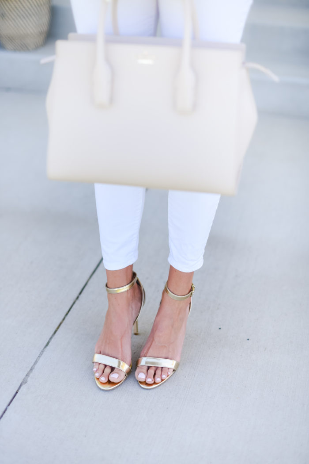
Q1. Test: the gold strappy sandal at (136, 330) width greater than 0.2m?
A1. nope

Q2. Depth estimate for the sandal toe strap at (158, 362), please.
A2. Along the camera's viewing axis, the sandal toe strap at (158, 362) is 1.3m out.

